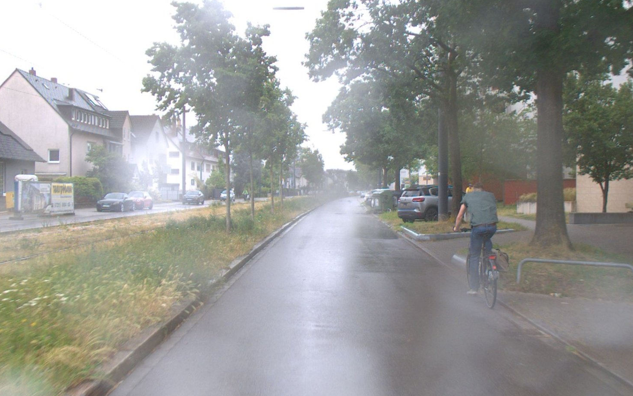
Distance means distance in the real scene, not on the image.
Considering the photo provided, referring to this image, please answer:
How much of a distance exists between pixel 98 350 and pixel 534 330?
4.96 metres

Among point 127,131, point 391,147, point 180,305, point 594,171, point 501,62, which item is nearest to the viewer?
point 180,305

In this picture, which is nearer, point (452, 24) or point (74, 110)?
point (452, 24)

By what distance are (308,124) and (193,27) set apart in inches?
822

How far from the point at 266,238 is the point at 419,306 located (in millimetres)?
10660

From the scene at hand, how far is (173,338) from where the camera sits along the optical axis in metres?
7.17

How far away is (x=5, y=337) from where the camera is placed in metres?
5.85

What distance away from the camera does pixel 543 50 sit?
12281 millimetres

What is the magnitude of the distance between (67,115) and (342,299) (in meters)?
61.6

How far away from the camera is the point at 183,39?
57.9 ft

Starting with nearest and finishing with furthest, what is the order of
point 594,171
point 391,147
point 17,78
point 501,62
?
point 501,62 < point 594,171 < point 391,147 < point 17,78

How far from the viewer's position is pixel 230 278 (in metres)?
11.3

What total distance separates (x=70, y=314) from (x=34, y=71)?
223 ft

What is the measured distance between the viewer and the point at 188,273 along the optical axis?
9.61m

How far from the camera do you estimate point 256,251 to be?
16.3m

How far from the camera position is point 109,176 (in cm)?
6543

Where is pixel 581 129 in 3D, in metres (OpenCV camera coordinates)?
(10.24, -2.54, 26.72)

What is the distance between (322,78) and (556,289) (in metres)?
16.3

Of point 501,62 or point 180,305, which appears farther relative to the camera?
point 501,62

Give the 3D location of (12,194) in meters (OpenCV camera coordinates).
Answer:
(-19.45, -0.22, 44.89)

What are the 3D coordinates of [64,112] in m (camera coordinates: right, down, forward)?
(-23.71, -7.67, 65.90)

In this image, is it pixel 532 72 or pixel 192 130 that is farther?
pixel 192 130

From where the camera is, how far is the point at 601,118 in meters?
26.7
